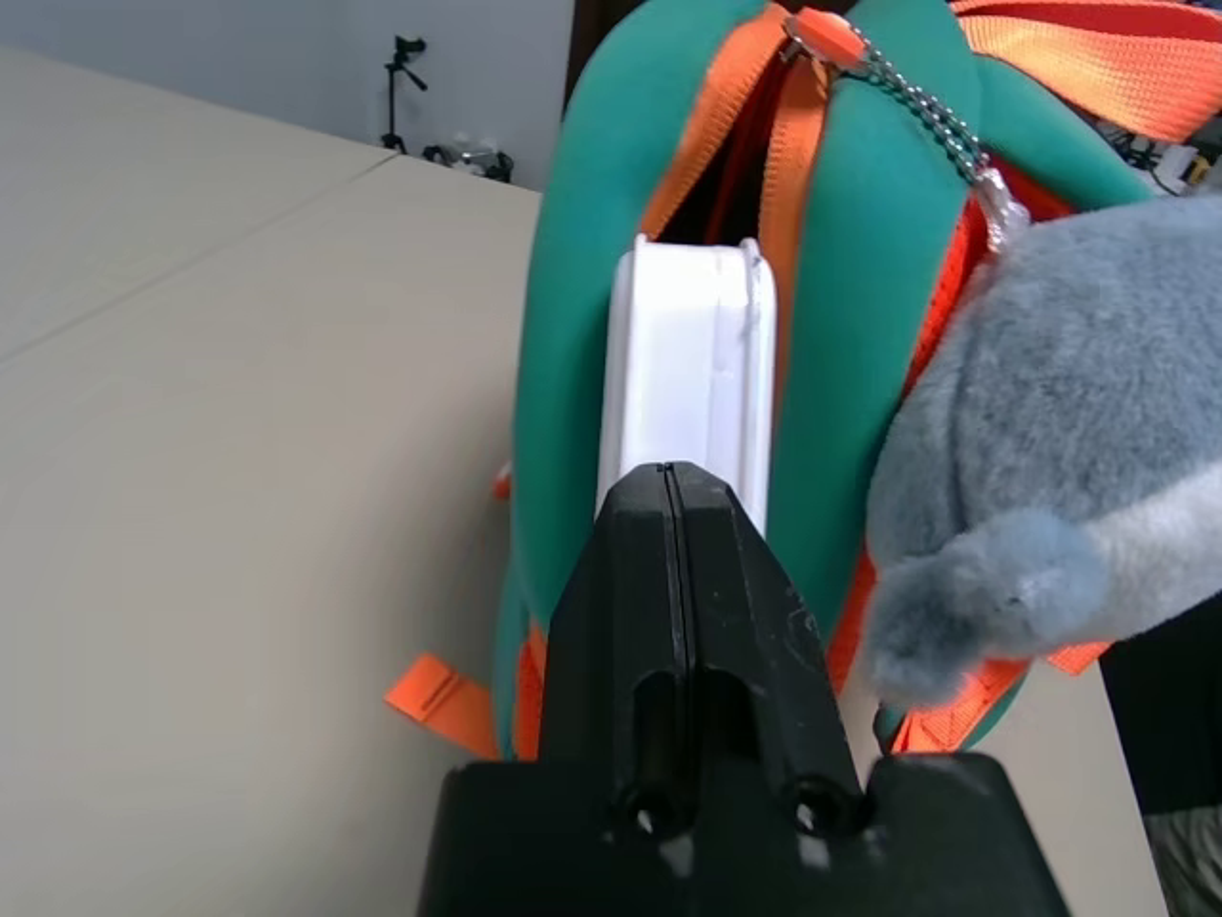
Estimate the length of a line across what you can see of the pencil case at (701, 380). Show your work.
Physical span ≈ 2.8 cm
Opposite edges: (606, 374), (772, 385)
Span in pixels = √((772 - 606)² + (385 - 374)²) = 166 px
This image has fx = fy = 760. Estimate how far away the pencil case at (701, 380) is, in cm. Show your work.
Distance from the camera = focal length · physical span / span in pixels = 760 · 2.8 / 166 = 12.8 cm
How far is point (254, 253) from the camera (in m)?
0.54
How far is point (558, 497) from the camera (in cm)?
16.7
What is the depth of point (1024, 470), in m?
0.10
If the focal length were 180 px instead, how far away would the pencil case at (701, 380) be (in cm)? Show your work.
Distance from the camera = focal length · physical span / span in pixels = 180 · 2.8 / 166 = 3.0 cm
